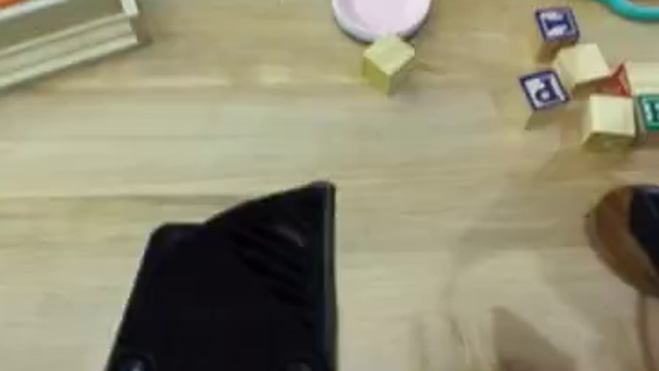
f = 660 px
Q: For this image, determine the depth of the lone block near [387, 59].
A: 49.4 cm
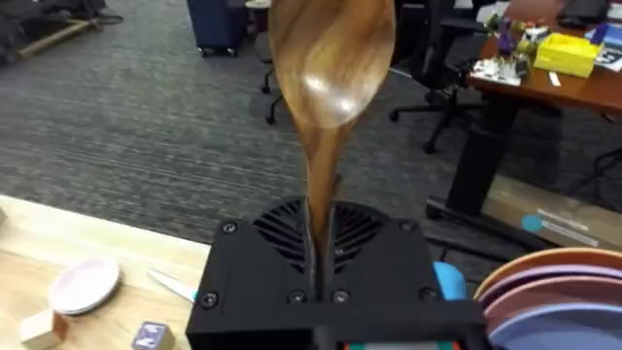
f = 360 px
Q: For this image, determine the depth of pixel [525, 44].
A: 131.4 cm
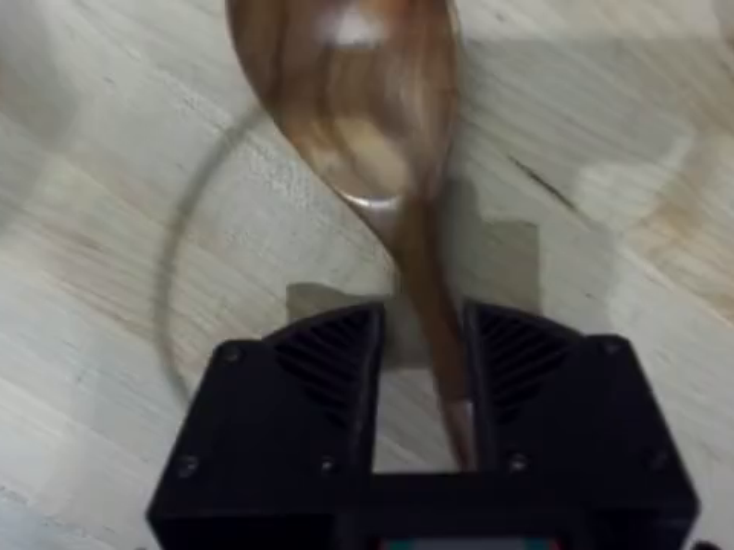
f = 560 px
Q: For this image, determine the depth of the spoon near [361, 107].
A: 18.1 cm
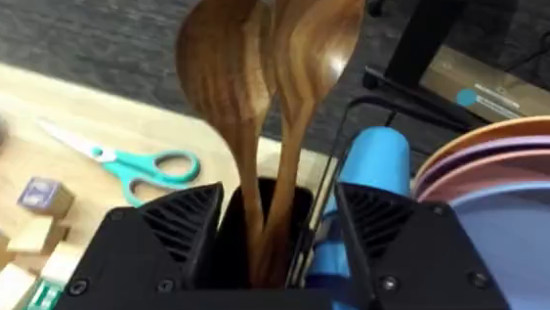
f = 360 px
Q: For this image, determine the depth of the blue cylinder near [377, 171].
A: 31.0 cm
